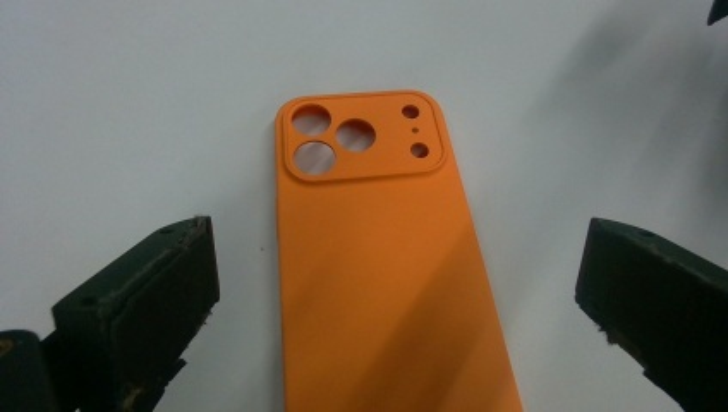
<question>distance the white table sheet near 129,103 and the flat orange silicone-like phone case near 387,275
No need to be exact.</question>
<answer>Best guess: 6 in.</answer>
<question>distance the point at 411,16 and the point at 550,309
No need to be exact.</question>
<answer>Best guess: 6 in.</answer>
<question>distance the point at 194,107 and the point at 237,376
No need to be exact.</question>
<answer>Best guess: 5 in.</answer>
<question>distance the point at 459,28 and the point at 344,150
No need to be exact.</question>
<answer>Best guess: 4 in.</answer>
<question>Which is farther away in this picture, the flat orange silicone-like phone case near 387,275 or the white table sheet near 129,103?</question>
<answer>It would be the white table sheet.</answer>
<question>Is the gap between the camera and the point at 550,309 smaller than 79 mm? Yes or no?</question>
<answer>No</answer>
